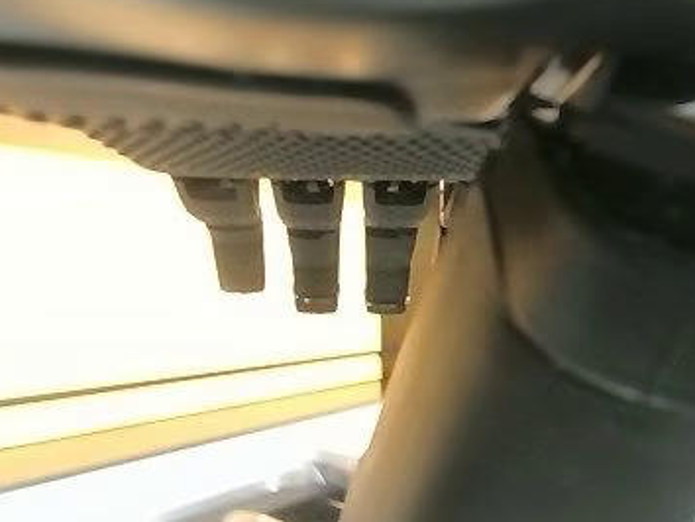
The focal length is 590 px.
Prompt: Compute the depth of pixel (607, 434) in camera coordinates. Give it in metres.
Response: I'd estimate 0.052m.

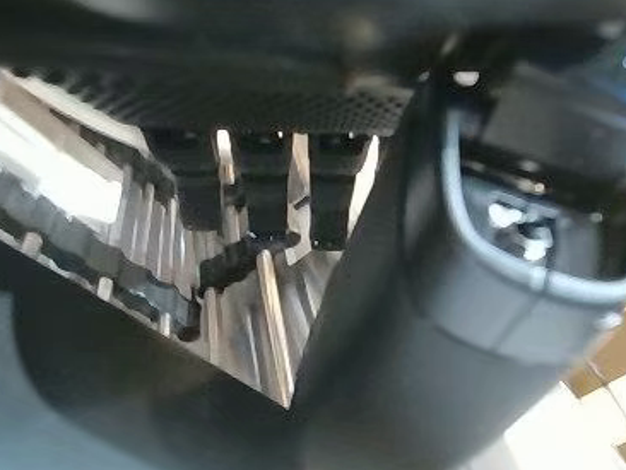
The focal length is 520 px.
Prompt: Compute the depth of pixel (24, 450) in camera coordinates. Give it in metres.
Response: I'd estimate 0.086m.

